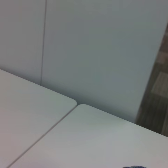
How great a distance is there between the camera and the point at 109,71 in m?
0.708

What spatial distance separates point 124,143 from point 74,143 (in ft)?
0.467

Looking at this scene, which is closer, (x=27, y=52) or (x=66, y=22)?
(x=66, y=22)

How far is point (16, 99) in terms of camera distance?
725mm

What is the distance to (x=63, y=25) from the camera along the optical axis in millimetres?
716

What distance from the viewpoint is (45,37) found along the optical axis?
2.500 feet

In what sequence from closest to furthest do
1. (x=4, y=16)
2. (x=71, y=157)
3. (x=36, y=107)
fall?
(x=71, y=157) < (x=36, y=107) < (x=4, y=16)

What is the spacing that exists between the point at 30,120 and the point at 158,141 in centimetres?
38.8

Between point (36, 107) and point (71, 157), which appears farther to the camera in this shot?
point (36, 107)

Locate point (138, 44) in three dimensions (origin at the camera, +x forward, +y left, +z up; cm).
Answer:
(63.8, -16.3, 11.8)

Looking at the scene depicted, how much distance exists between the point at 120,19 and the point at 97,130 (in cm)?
33.9

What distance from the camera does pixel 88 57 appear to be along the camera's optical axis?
0.720 meters

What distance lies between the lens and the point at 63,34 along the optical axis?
2.393ft

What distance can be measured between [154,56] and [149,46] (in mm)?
32

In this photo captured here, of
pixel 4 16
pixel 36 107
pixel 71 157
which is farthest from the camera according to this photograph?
pixel 4 16

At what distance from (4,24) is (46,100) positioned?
334 mm

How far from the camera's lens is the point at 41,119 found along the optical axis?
0.651 meters

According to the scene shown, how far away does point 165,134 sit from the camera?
6.078 ft

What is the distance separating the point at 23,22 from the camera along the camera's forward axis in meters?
0.777

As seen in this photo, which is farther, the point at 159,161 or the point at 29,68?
the point at 29,68

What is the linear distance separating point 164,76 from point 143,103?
3.209 feet

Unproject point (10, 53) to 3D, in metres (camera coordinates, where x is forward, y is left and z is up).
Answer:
(0.855, 0.292, 0.121)

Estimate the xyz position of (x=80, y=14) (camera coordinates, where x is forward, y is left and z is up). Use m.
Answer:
(0.679, 0.010, 0.221)
